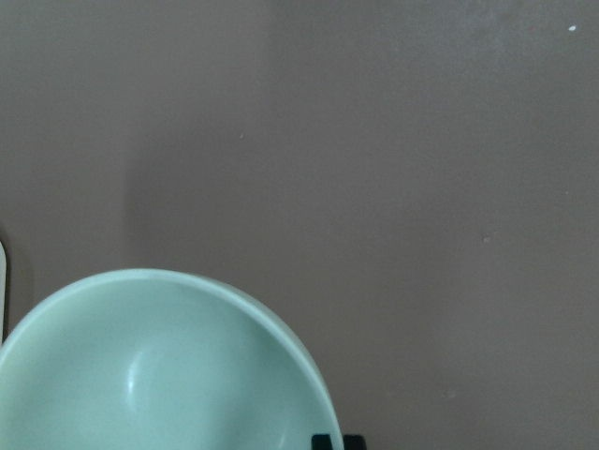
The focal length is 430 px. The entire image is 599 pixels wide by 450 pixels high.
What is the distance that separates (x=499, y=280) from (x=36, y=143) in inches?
12.60

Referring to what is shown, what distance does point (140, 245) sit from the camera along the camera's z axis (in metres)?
0.294

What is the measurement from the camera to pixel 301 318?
272 millimetres

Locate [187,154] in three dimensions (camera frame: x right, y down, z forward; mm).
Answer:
(-74, -45, 284)

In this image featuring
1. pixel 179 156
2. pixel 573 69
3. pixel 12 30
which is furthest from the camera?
pixel 12 30

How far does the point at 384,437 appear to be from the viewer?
0.264 m

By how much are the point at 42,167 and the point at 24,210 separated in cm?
3.5

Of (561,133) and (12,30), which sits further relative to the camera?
(12,30)

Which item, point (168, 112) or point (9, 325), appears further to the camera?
point (9, 325)

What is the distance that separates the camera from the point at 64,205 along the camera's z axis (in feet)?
1.002

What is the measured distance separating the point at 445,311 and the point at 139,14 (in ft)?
0.892

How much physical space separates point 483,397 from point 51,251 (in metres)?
0.301

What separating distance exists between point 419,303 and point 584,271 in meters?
0.090

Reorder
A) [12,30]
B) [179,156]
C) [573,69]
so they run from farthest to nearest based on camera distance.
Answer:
[12,30] → [179,156] → [573,69]

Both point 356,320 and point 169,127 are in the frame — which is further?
point 169,127

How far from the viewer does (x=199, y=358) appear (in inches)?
7.70

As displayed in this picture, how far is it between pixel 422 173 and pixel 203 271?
151 millimetres

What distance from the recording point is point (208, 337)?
19.6 cm

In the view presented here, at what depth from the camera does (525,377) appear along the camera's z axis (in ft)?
0.805

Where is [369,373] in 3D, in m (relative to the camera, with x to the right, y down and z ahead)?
(0.042, 0.091, 0.264)

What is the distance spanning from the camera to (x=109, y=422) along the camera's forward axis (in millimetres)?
192

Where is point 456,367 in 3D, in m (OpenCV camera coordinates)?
(0.091, 0.084, 0.253)

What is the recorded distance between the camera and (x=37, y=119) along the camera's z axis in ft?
1.007
